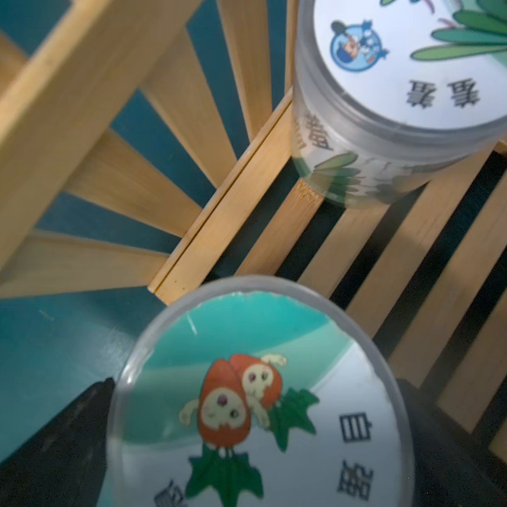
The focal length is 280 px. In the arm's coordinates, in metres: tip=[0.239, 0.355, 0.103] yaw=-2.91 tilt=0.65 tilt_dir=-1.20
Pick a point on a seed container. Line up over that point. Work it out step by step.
Seed container: at (260, 394)
Spot straight below the gripper: (246, 400)
Gap right in the picture ≈ 0.006 m
Gap up in the picture ≈ 0.009 m
Picture right, in the arm's axes = (cos(yaw), sin(yaw)) = (cos(-2.91), sin(-2.91)) = (-0.973, -0.230)
Picture up, in the arm's axes = (-sin(yaw), cos(yaw)) = (0.230, -0.973)
Move = gap right × picture right + gap up × picture up = 0.006 × (-0.973, -0.230) + 0.009 × (0.230, -0.973) = (-0.004, -0.010) m
Target = tip + move = (0.239, 0.355) + (-0.004, -0.010) = (0.235, 0.345) m
Distance to move = √((-0.004)² + (-0.010)²) = 0.011 m
Already lined up (within 0.02 m)? 0.011 < 0.02, so yes
